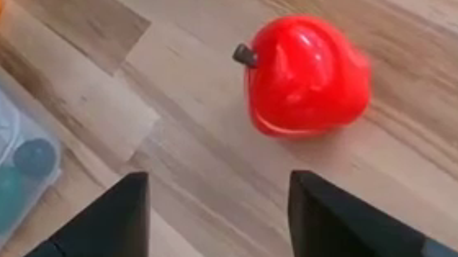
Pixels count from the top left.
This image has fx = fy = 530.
breadth of the red toy fruit at [308, 71] (inches): 2.2
the red toy fruit at [308, 71] distance from lens (inches): 9.2
